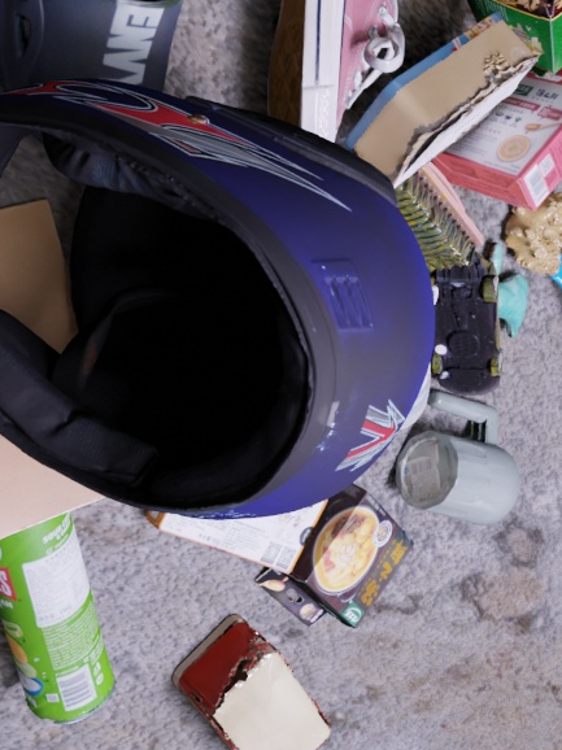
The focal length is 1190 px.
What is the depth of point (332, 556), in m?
1.105
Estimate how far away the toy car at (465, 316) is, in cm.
112.1
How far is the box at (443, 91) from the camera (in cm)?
94.9
